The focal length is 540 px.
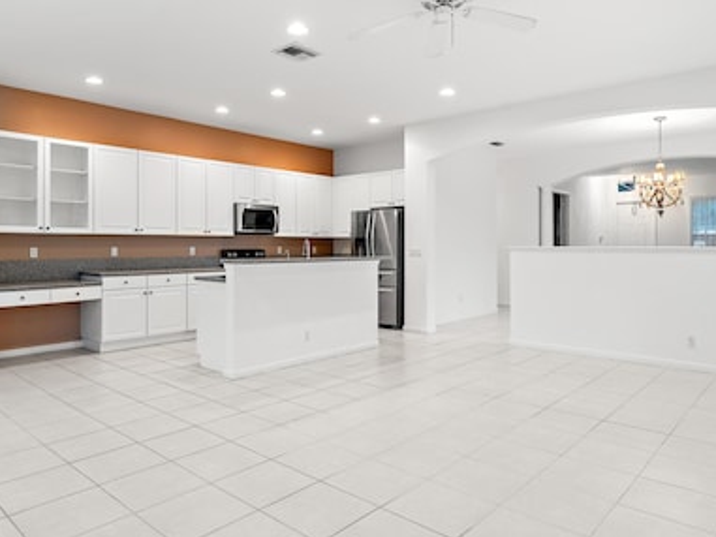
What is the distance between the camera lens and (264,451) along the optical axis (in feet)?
10.5

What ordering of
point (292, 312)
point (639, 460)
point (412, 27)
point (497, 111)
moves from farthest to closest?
point (497, 111)
point (292, 312)
point (412, 27)
point (639, 460)

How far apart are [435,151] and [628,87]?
8.05 feet

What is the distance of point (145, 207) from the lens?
6.52m

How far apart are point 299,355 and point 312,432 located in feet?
6.78

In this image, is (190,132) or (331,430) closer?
(331,430)

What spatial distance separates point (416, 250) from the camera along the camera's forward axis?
24.5 ft

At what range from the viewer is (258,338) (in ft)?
16.9

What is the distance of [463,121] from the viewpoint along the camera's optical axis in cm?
695

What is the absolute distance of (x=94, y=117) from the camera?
6307 mm

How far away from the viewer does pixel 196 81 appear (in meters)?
5.48

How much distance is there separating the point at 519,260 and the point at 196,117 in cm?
455

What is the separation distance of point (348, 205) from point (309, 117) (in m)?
1.94

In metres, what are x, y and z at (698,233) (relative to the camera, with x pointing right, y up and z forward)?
(6.94, 0.73, 11.13)

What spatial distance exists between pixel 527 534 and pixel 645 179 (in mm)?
7145

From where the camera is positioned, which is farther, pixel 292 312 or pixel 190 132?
pixel 190 132

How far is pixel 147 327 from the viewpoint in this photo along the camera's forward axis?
6.24 metres

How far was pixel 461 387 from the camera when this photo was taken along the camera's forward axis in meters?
4.63

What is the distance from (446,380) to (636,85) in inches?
142

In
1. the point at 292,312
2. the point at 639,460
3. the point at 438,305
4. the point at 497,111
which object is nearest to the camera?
the point at 639,460

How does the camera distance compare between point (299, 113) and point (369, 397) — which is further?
point (299, 113)

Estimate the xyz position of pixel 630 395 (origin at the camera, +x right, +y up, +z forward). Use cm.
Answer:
(219, -102, 443)

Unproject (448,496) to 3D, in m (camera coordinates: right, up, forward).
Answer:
(0.43, -1.10, 2.66)
